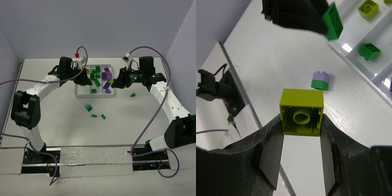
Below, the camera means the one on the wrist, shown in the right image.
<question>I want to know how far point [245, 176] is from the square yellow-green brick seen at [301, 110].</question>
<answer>2.6 inches</answer>
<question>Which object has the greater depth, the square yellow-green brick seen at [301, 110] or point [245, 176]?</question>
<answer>The square yellow-green brick seen at [301, 110]</answer>
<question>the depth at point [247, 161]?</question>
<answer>2.4 inches</answer>
